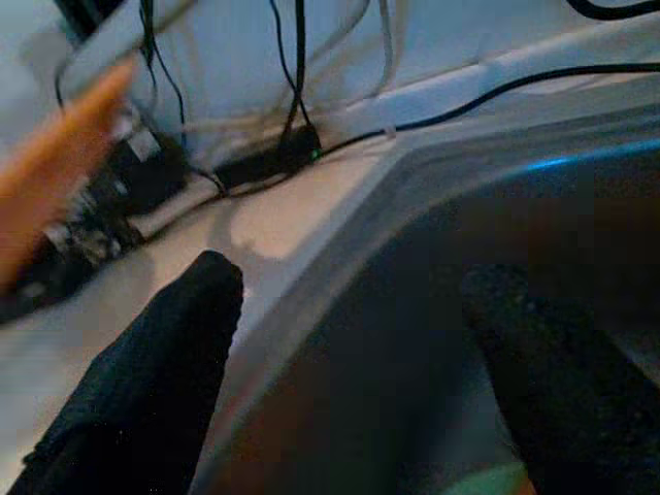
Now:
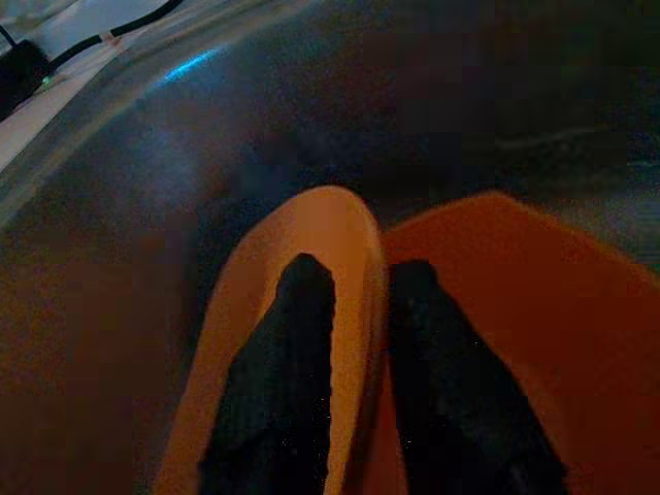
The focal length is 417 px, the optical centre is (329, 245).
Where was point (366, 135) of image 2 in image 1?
out of view
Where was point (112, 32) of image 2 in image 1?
[397, 127]
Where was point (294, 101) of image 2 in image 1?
[610, 224]
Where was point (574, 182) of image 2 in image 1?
out of view
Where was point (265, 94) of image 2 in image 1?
[580, 212]
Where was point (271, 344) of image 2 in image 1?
on the gripper
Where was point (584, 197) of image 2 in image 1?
out of view
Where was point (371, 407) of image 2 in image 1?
on the gripper
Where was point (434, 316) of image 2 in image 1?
on the gripper
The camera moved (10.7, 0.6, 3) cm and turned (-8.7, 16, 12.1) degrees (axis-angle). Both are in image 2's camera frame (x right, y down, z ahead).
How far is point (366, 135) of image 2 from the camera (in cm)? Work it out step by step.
In image 1: out of view, so can't triangulate
Estimated depth ≈ 26.2 cm
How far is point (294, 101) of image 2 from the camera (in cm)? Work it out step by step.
In image 1: (610, 224)
Lens distortion: small
Without the rotation = (610, 224) rotated by (8.7, -16, -12.1) degrees = (455, 125)
Shift in x = 455 − 294 = 161 px
Pixels from centre = 455 − 329 = 126 px
Depth = (focal length × move right − pixels from centre × move ahead) / shift = (417 × 10.7 − 126 × 3) / 161 = (4461.9 − 378) / 161 = 4083.9 / 161 = 25.4 cm
